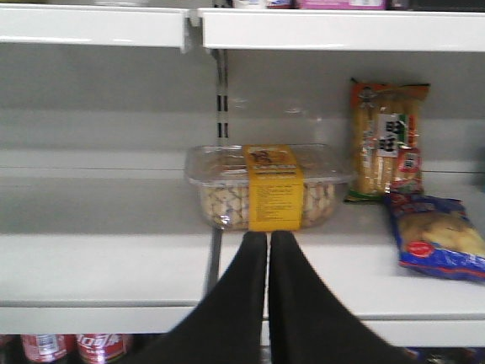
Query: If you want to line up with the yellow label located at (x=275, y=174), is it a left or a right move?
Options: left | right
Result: right
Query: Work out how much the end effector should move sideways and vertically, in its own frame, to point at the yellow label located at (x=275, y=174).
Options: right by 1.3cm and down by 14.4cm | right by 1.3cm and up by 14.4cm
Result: right by 1.3cm and down by 14.4cm
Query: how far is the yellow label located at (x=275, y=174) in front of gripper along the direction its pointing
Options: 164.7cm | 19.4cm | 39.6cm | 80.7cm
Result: 39.6cm
